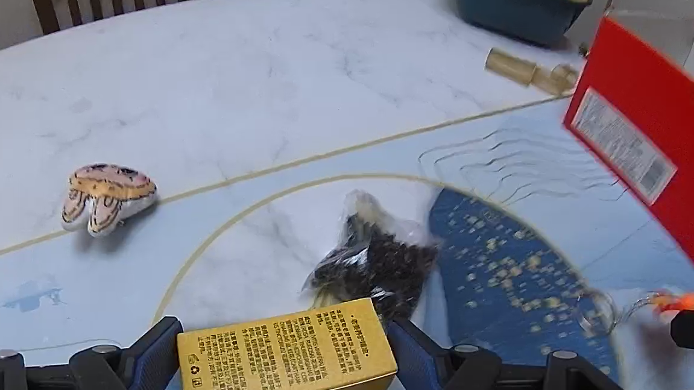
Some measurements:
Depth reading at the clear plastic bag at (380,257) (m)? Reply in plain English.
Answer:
Its depth is about 0.214 meters.
